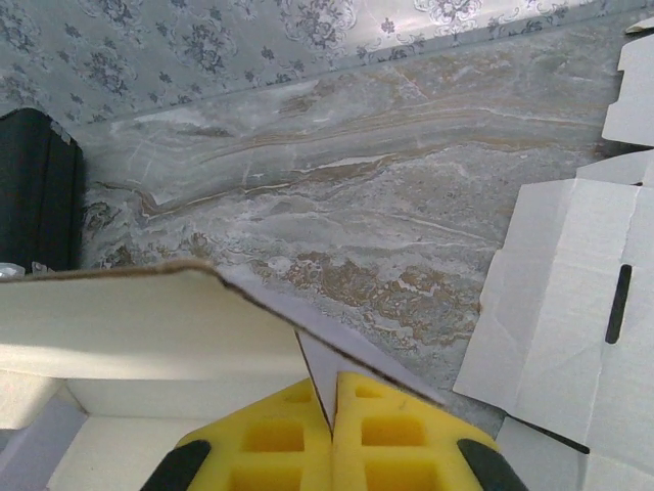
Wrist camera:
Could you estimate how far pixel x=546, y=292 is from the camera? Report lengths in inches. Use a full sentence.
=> The distance from the camera to pixel x=546, y=292 is 7.6 in.
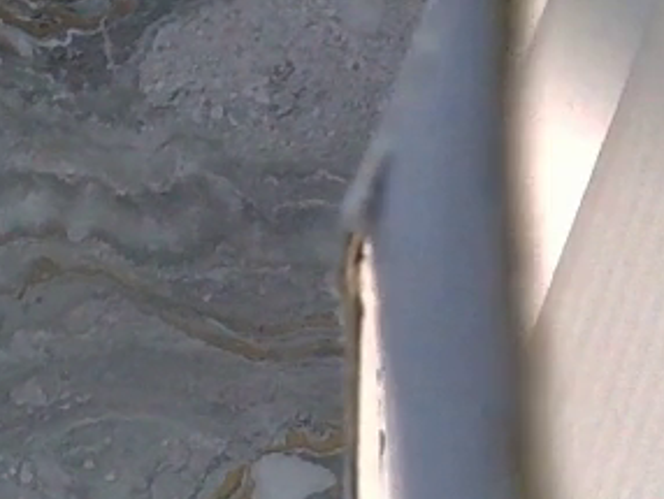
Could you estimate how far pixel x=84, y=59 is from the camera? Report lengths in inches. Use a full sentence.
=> The distance from the camera to pixel x=84, y=59 is 10.4 in.
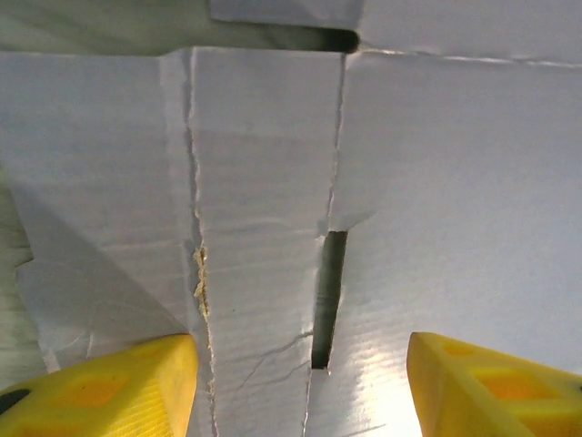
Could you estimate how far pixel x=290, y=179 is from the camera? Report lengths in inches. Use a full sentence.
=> The distance from the camera to pixel x=290, y=179 is 3.2 in.
